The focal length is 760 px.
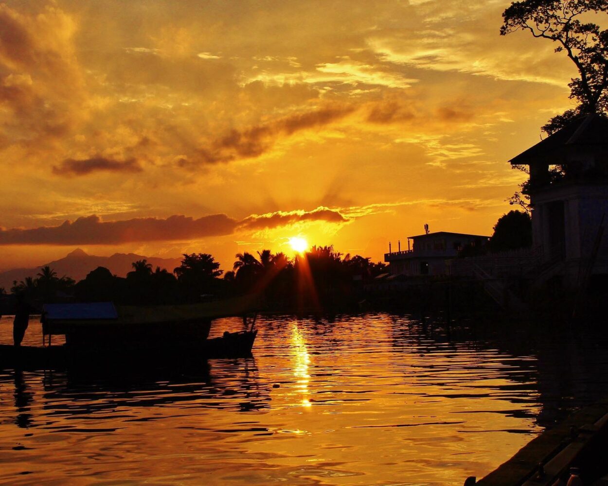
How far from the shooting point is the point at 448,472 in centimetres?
1282

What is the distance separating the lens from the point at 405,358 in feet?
113

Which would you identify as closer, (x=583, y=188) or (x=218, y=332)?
(x=583, y=188)

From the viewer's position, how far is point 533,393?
21828mm

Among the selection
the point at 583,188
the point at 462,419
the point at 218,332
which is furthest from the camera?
the point at 218,332

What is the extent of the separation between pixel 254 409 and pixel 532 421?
7.40 metres

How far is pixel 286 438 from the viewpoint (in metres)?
16.3

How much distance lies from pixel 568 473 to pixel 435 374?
689 inches

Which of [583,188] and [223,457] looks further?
[583,188]

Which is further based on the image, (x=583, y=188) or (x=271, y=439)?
(x=583, y=188)

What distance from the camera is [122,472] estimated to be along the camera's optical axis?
44.6 feet

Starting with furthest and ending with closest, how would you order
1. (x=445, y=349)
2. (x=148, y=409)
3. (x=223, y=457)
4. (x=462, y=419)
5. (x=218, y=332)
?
(x=218, y=332)
(x=445, y=349)
(x=148, y=409)
(x=462, y=419)
(x=223, y=457)

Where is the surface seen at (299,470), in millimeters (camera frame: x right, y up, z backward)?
(-73, -4010, -13352)

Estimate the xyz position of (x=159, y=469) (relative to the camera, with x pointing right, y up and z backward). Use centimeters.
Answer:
(-263, -413, -1377)

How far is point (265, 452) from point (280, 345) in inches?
1252

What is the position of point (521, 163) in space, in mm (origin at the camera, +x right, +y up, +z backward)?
(18842, 6942, -65688)

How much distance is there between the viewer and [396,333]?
54.4 meters

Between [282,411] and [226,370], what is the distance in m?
12.5

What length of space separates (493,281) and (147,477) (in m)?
50.1

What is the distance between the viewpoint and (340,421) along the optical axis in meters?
18.2

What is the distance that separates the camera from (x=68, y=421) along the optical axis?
1978cm

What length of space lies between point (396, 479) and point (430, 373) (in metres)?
16.0

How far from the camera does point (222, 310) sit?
3875 cm
